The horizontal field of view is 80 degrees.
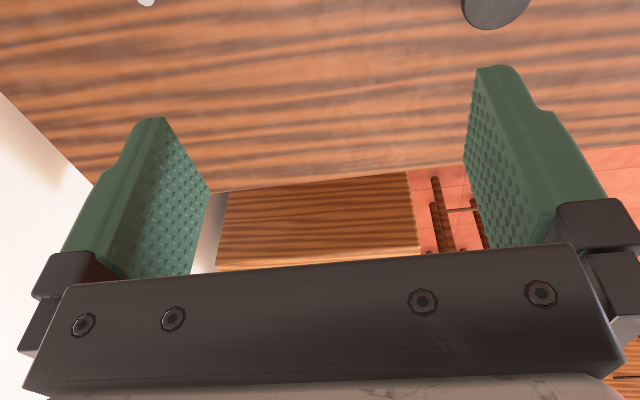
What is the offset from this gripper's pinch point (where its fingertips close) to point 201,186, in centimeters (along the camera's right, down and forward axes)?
(-4.5, 1.6, 1.3)

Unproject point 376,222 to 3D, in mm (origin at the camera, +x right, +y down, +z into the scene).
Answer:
(228, 91, 1546)

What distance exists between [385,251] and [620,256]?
1.425 metres

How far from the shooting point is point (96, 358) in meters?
0.066

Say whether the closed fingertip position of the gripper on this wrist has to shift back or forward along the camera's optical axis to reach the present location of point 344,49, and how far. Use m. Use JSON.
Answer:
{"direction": "forward", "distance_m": 0.474}

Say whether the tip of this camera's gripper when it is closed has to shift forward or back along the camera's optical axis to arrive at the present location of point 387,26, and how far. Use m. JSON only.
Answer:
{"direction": "forward", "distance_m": 0.444}

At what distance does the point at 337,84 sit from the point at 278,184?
0.947 feet

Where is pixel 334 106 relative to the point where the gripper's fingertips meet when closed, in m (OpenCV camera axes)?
(0.025, -0.147, 0.560)

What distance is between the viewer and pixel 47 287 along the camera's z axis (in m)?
0.084

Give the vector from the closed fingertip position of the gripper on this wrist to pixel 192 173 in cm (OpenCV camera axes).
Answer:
(-4.6, 1.1, 0.8)

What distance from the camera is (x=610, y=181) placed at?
2.036 meters

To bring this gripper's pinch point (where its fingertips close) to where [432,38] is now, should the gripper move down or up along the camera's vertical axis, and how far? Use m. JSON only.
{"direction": "up", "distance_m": 0.227}

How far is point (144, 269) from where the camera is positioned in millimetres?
104

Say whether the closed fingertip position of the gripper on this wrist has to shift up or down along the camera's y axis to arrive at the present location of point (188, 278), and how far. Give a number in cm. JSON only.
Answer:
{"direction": "down", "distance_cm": 3.6}

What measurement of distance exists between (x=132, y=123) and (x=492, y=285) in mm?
782

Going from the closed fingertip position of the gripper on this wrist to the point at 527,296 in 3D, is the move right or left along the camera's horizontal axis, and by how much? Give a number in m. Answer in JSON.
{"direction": "right", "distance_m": 0.031}

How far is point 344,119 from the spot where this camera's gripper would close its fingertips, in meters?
0.599

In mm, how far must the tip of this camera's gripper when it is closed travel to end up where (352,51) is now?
525

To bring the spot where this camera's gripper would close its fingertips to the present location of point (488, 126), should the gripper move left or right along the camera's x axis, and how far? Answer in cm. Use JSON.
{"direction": "right", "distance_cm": 4.5}

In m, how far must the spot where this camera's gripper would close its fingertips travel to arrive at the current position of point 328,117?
0.595
